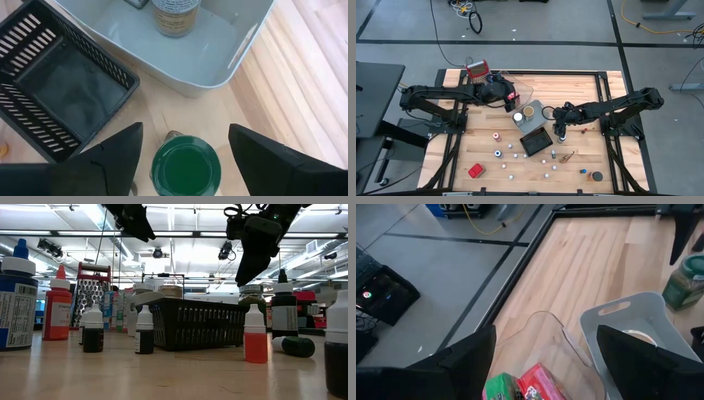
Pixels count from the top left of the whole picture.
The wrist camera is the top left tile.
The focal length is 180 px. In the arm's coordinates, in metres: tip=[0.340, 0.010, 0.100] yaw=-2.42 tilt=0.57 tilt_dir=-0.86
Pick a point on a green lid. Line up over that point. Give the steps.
Green lid: pixel (184, 166)
Where the gripper would land: (181, 133)
Offset right in the image ≈ -0.003 m
Offset up in the image ≈ -0.023 m
Image right, in the arm's axes = (cos(yaw), sin(yaw)) = (cos(-2.42), sin(-2.42)) = (-0.751, -0.661)
Image up, in the arm's axes = (-sin(yaw), cos(yaw)) = (0.661, -0.751)
Move = offset right × image right + offset up × image up = -0.003 × (-0.751, -0.661) + (-0.023) × (0.661, -0.751) = (-0.013, 0.019) m
New position = tip + move = (0.340, 0.010) + (-0.013, 0.019) = (0.327, 0.029) m
Length of the move = √((-0.013)² + 0.019²) = 0.023 m
Lined up to begin with (within 0.02 m)? 0.023 ≥ 0.02, so no
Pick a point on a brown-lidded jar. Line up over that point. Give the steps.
Brown-lidded jar: pixel (174, 13)
Where the gripper would land: (181, 133)
Offset right in the image ≈ -0.009 m
Offset up in the image ≈ 0.126 m
Image right, in the arm's axes = (cos(yaw), sin(yaw)) = (cos(-2.42), sin(-2.42)) = (-0.751, -0.661)
Image up, in the arm's axes = (-sin(yaw), cos(yaw)) = (0.661, -0.751)
Move = offset right × image right + offset up × image up = -0.009 × (-0.751, -0.661) + 0.126 × (0.661, -0.751) = (0.090, -0.089) m
New position = tip + move = (0.340, 0.010) + (0.090, -0.089) = (0.430, -0.079) m
Length of the move = √(0.090² + (-0.089)²) = 0.127 m
Lined up to begin with (within 0.02 m)? 0.127 ≥ 0.02, so no
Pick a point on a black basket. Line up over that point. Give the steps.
Black basket: pixel (59, 93)
Where the gripper would land: (181, 133)
Offset right in the image ≈ -0.155 m
Offset up in the image ≈ 0.050 m
Image right, in the arm's axes = (cos(yaw), sin(yaw)) = (cos(-2.42), sin(-2.42)) = (-0.751, -0.661)
Image up, in the arm's axes = (-sin(yaw), cos(yaw)) = (0.661, -0.751)
Move = offset right × image right + offset up × image up = -0.155 × (-0.751, -0.661) + 0.050 × (0.661, -0.751) = (0.149, 0.065) m
New position = tip + move = (0.340, 0.010) + (0.149, 0.065) = (0.489, 0.075) m
Length of the move = √(0.149² + 0.065²) = 0.163 m
Lined up to begin with (within 0.02 m)? 0.163 ≥ 0.02, so no
